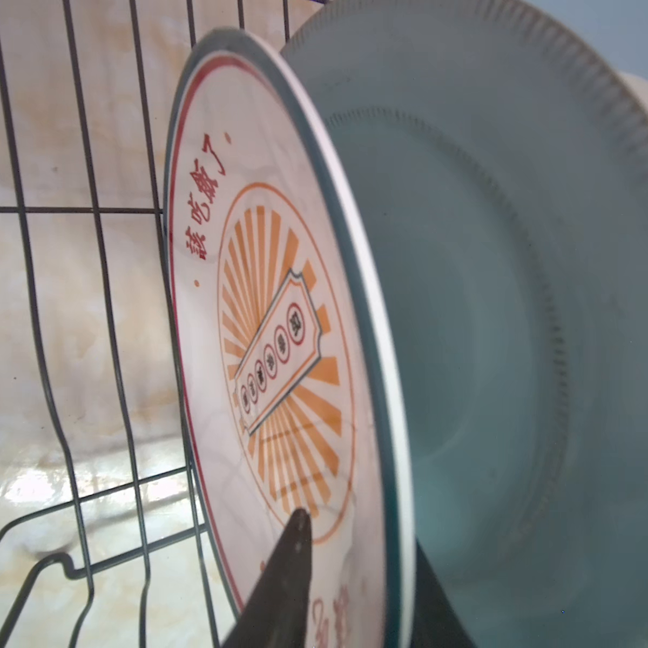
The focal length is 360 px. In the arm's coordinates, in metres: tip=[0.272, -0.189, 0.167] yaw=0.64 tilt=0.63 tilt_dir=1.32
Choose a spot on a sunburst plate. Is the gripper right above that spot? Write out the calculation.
Sunburst plate: pixel (268, 347)
Going straight down, the gripper lands at: (296, 479)
Error right in the image ≈ -0.003 m
Error up in the image ≈ 0.040 m
Image right, in the arm's axes = (cos(yaw), sin(yaw)) = (cos(0.64), sin(0.64)) = (0.802, 0.597)
Image up, in the arm's axes = (-sin(yaw), cos(yaw)) = (-0.597, 0.802)
Move = error right · image right + error up · image up = -0.003 · (0.802, 0.597) + 0.040 · (-0.597, 0.802) = (-0.026, 0.030) m
New position = tip + move = (0.272, -0.189) + (-0.026, 0.030) = (0.246, -0.159) m
Length of the move = √((-0.026)² + 0.030²) = 0.040 m
Lined up (within 0.02 m)? 0.040 ≥ 0.02, so no
